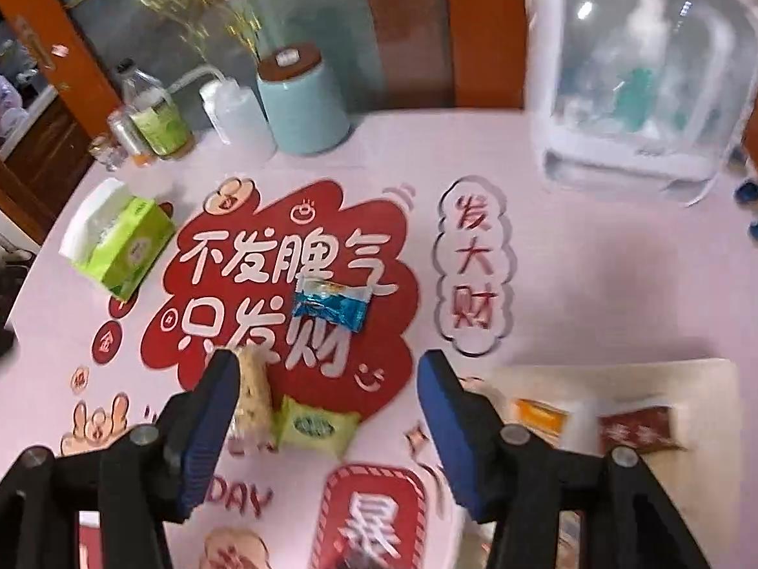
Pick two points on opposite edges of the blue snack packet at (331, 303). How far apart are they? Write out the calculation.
Physical size ~ 7.5 cm
Endpoints: (294, 297), (367, 309)
Size in pixels = sqrt((367 - 294)**2 + (309 - 297)**2) = 74 px
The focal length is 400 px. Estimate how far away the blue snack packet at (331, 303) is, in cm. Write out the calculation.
Distance from the camera = focal length * physical size / size in pixels = 400 * 7.5 / 74 = 40.5 cm
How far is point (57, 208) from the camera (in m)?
1.29
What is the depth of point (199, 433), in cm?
8.4
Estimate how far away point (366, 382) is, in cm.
35.7
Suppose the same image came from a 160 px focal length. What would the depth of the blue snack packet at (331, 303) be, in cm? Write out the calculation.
Distance from the camera = focal length * physical size / size in pixels = 160 * 7.5 / 74 = 16.2 cm
